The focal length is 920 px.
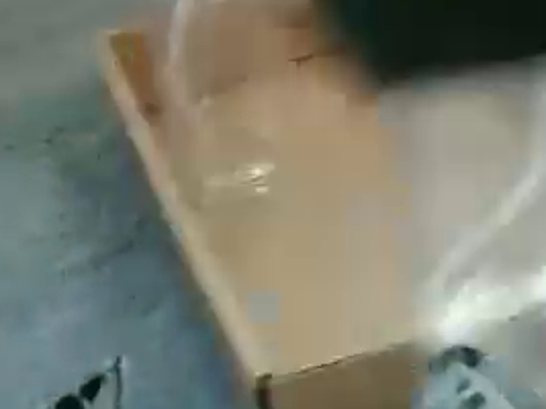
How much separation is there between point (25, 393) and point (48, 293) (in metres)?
0.04

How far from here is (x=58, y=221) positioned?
1.034 ft

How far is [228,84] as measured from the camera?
29.5 cm

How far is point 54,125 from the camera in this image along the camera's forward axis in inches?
13.70

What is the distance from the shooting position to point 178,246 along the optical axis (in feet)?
0.92

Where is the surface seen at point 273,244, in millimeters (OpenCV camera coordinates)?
(0, 13, 305)

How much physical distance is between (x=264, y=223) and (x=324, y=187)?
0.083ft

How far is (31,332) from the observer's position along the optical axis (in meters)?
0.28

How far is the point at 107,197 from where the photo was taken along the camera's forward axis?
0.32 meters

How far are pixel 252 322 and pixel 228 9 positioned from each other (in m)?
0.09

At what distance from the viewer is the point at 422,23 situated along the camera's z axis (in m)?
0.10

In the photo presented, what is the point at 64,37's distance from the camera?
1.253ft

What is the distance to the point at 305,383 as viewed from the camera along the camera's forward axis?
232 mm

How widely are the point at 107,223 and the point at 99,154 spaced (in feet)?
0.11

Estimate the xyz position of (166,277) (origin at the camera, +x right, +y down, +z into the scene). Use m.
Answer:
(-0.034, 0.024, 0.298)

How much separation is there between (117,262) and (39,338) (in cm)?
3.7

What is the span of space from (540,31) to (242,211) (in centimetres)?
22.5

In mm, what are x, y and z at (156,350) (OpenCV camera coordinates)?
(-35, 45, 279)
